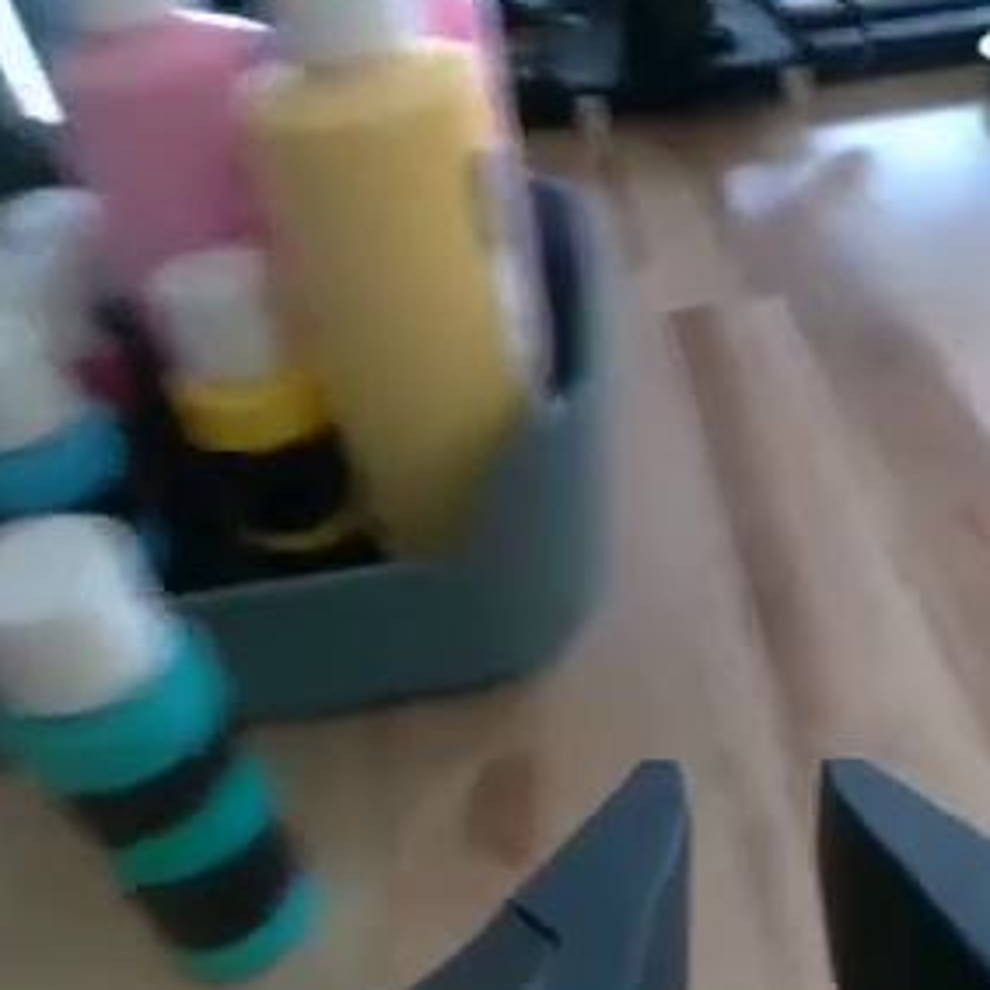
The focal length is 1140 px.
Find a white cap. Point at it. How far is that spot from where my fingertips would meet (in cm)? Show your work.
Where the fingertips would meet: at (771, 800), depth ≈ 10.9 cm
White cap: at (47, 603), depth ≈ 17.0 cm
Ahead = object depth − fingertip depth = 17.0 − 10.9 = 6.1 cm
Right of the fingertips ≈ -10.3 cm
Down from the fingertips ≈ -1.9 cm
Straight-line distance = √(ahead² + right² + down²) = √(6.1² + (-10.3)² + (-1.9)²) = 12.1 cm
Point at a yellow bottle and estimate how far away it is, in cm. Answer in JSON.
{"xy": [379, 155], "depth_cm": 21.3}
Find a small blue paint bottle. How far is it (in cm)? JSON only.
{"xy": [92, 662], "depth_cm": 17.8}
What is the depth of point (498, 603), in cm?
26.1
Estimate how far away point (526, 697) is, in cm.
28.4
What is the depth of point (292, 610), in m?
0.25
